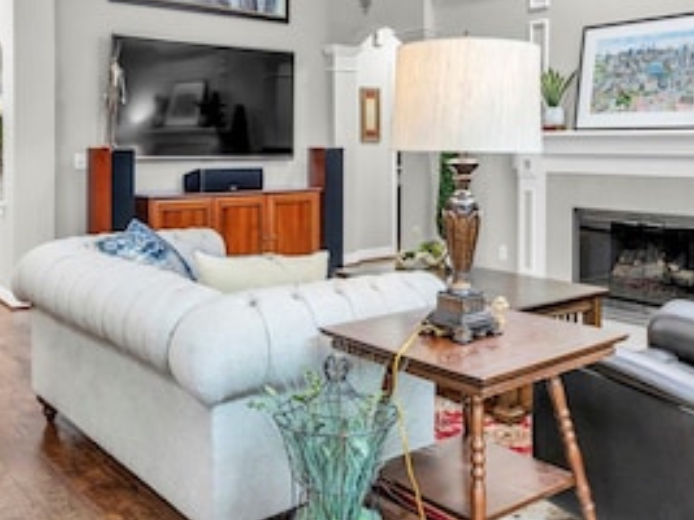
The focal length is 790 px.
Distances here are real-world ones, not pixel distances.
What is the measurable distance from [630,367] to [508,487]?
45cm

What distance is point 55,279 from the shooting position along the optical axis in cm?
290

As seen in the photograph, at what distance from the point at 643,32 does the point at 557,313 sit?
240 cm

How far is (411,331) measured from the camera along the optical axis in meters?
2.14

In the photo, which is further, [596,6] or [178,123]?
[178,123]

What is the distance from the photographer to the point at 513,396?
3.46 meters

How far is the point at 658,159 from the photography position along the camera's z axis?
4.86 meters

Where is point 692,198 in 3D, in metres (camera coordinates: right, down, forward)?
(2.11, -0.39, 4.79)

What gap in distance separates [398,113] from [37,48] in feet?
13.8

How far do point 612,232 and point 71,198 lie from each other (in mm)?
3948

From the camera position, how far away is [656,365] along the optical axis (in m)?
2.15

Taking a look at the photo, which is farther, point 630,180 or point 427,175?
point 427,175

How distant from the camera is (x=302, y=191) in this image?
6.77 meters

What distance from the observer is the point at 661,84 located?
484 cm

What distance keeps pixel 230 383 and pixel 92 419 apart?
1.00 metres

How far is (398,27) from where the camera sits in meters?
6.49

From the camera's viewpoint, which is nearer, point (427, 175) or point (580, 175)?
point (580, 175)

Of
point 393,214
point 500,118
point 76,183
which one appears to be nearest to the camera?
point 500,118

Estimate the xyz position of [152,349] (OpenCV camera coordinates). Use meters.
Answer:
(-0.56, 0.25, 2.31)

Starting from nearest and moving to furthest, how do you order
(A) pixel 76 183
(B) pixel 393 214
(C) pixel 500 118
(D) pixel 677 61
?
(C) pixel 500 118 < (D) pixel 677 61 < (A) pixel 76 183 < (B) pixel 393 214

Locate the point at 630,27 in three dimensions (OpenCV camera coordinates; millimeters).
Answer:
(1848, -1524, 4963)

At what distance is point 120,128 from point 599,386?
4827 mm

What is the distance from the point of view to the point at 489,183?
591 cm
